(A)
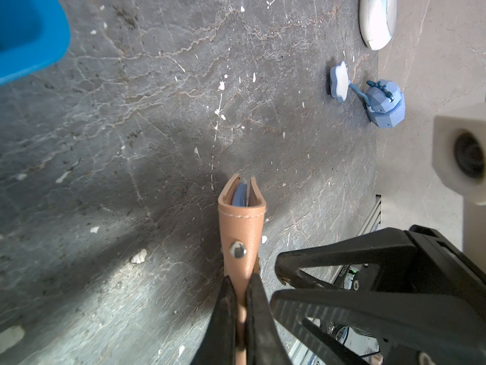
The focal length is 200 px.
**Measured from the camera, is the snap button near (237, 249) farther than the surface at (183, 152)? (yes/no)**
No

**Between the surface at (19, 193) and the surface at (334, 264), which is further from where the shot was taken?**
The surface at (334, 264)

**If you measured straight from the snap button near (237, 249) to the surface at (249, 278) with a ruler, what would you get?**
13mm

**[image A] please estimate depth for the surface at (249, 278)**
85mm

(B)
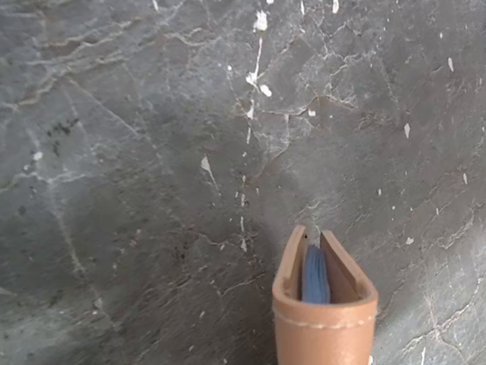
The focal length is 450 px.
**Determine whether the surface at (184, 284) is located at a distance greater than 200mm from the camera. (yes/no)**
No

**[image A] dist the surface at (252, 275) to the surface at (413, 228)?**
120mm

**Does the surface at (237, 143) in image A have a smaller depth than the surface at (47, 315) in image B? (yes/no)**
No

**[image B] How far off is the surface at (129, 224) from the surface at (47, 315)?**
28mm

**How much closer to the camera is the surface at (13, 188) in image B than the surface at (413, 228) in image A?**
26mm

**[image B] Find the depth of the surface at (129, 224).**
126mm

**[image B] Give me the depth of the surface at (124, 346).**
124mm

